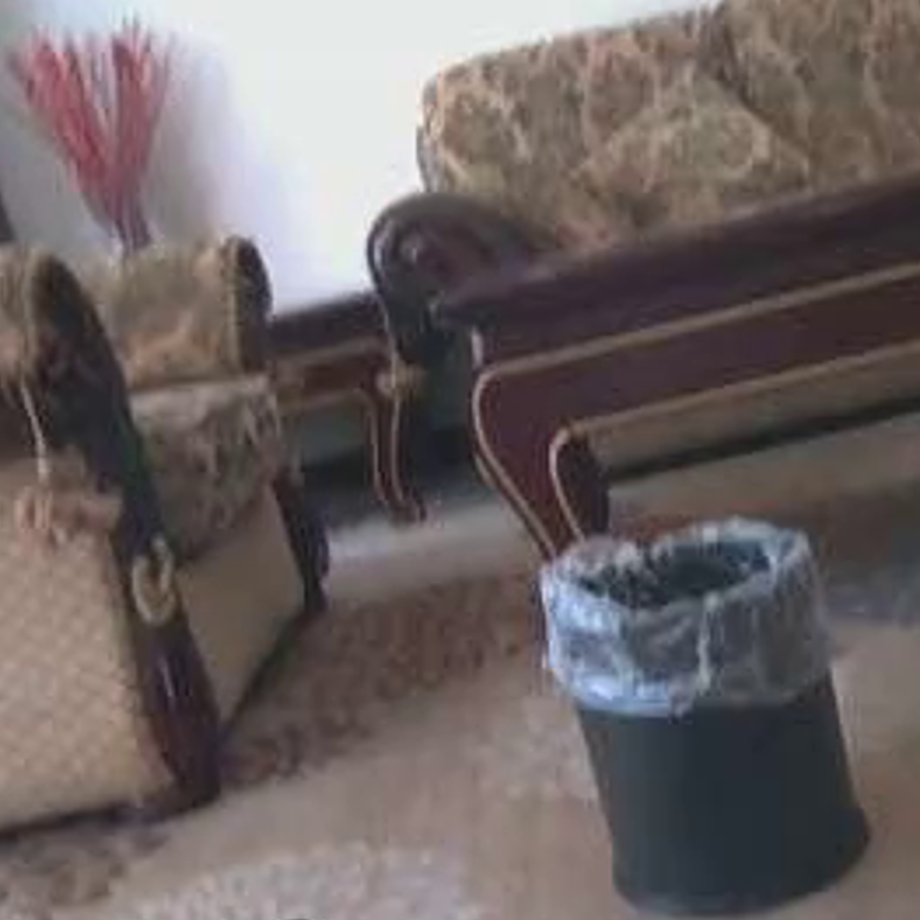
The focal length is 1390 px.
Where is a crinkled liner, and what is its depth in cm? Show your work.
Pixel: (746, 645)
Opposite edges: (550, 634), (821, 605)
Span in the image = √((821 - 550)² + (634 - 605)²) = 273 px
Real span ≈ 21.7 cm
Depth = focal length · real span / span in the image = 1390 · 21.7 / 273 = 110.5 cm
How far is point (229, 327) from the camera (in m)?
2.229
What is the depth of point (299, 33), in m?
3.523
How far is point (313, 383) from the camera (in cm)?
294.0
